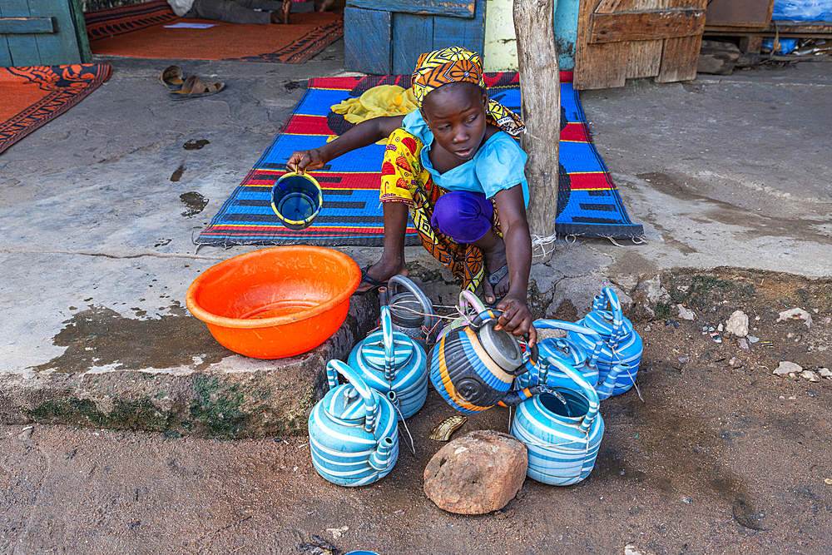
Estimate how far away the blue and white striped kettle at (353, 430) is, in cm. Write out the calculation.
Edges: (341, 361), (341, 485)
True size ~ 33.1 cm
Size in the image = 485 - 361 = 124 px
Focal length ~ 580 px
Distance = focal length * true size / size in the image = 580 * 33.1 / 124 = 154.8 cm
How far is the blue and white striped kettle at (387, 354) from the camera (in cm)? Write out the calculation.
Edges: (358, 343), (422, 406)
True size ~ 27.3 cm
Size in the image = sqrt((422 - 358)**2 + (406 - 343)**2) = 90 px
Distance = focal length * true size / size in the image = 580 * 27.3 / 90 = 175.9 cm
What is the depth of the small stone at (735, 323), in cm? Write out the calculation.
Edges: (739, 310), (739, 336)
True size ~ 10.3 cm
Size in the image = 336 - 310 = 26 px
Distance = focal length * true size / size in the image = 580 * 10.3 / 26 = 229.8 cm
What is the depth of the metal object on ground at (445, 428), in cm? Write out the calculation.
Edges: (429, 438), (466, 418)
True size ~ 13.4 cm
Size in the image = sqrt((466 - 429)**2 + (438 - 418)**2) = 42 px
Distance = focal length * true size / size in the image = 580 * 13.4 / 42 = 185.0 cm
